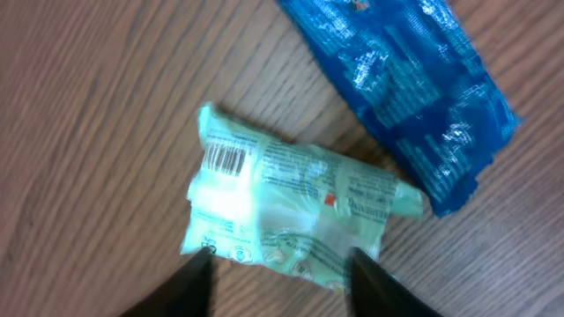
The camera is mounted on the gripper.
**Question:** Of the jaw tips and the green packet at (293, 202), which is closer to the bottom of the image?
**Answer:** The jaw tips are closer to the bottom edge than the green packet at (293, 202).

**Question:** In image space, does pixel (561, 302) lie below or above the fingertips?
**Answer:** In the frame, pixel (561, 302) is below the fingertips.

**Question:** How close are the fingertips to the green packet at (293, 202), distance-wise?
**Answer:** The green packet at (293, 202) is 0.049 meters away.

